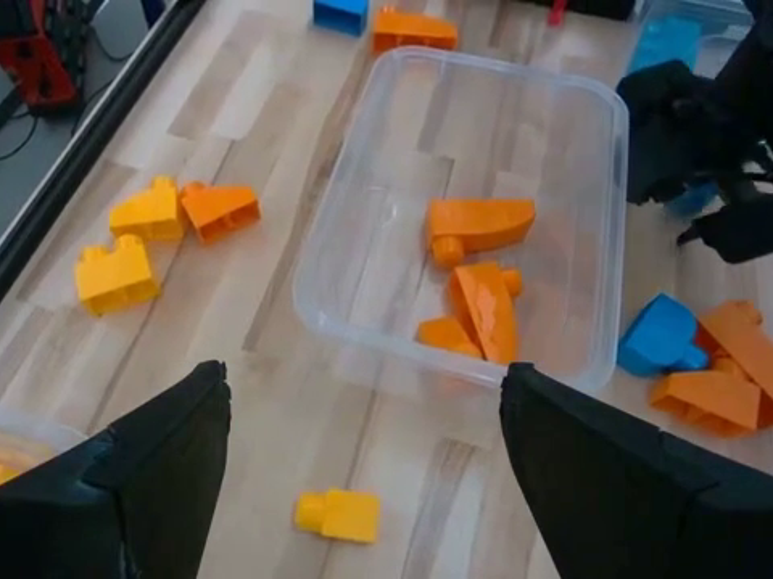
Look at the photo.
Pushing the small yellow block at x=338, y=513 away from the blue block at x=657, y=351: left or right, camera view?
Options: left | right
left

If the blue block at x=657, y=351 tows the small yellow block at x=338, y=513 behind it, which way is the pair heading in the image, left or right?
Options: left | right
right

